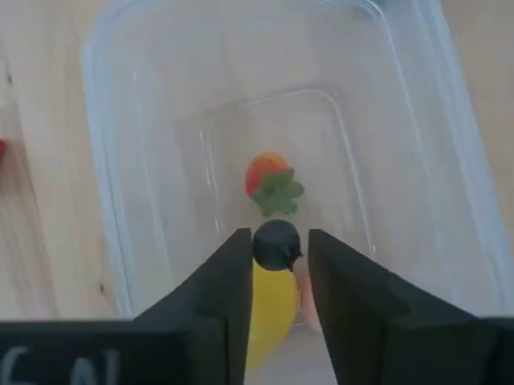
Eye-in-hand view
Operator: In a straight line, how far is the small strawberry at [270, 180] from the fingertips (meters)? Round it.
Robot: ~0.09 meters
